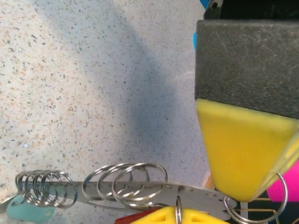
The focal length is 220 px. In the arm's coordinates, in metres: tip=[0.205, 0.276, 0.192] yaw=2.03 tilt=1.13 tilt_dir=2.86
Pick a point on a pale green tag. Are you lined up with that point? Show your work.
Pale green tag: pixel (27, 213)
Spot straight below the gripper: (11, 208)
Offset right in the image ≈ 0.012 m
Offset up in the image ≈ -0.004 m
Image right, in the arm's axes = (cos(yaw), sin(yaw)) = (cos(2.03), sin(2.03)) = (-0.443, 0.896)
Image up, in the arm's axes = (-sin(yaw), cos(yaw)) = (-0.896, -0.443)
Move = offset right · image right + offset up · image up = 0.012 · (-0.443, 0.896) + (-0.004) · (-0.896, -0.443) = (-0.002, 0.013) m
Target = tip + move = (0.205, 0.276) + (-0.002, 0.013) = (0.203, 0.289) m
Distance to move = √((-0.002)² + 0.013²) = 0.013 m
Lined up (within 0.02 m)? 0.013 < 0.02, so yes
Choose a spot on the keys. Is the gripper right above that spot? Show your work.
Keys: pixel (178, 215)
Spot straight below the gripper: (11, 208)
Offset right in the image ≈ -0.011 m (as if seen from straight overhead; perspective puts the point's pixel right of the landing spot)
Offset up in the image ≈ 0.002 m
Image right, in the arm's axes = (cos(yaw), sin(yaw)) = (cos(2.03), sin(2.03)) = (-0.443, 0.896)
Image up, in the arm's axes = (-sin(yaw), cos(yaw)) = (-0.896, -0.443)
Move = offset right · image right + offset up · image up = -0.011 · (-0.443, 0.896) + 0.002 · (-0.896, -0.443) = (0.003, -0.011) m
Target = tip + move = (0.205, 0.276) + (0.003, -0.011) = (0.208, 0.265) m
Distance to move = √(0.003² + (-0.011)²) = 0.011 m
Lined up (within 0.02 m)? 0.011 < 0.02, so yes
